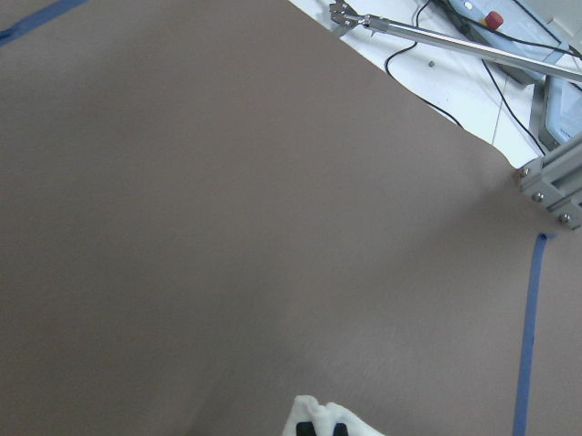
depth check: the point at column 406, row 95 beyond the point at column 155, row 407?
yes

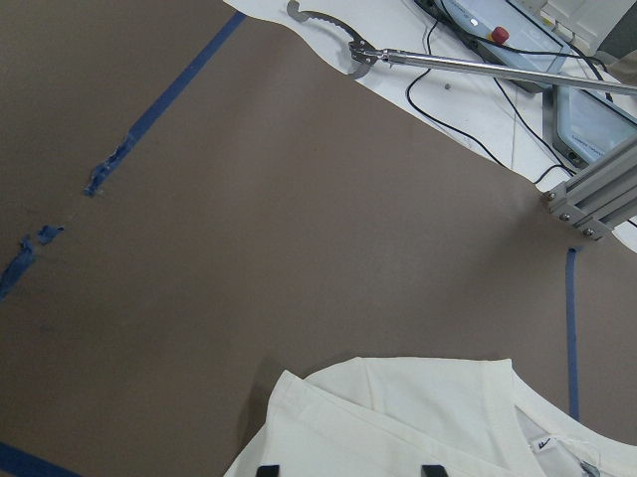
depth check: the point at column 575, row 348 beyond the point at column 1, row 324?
yes

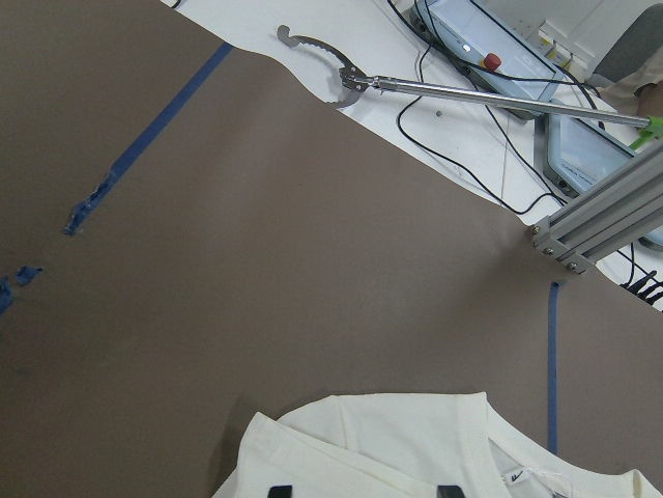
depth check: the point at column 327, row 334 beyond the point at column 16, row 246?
yes

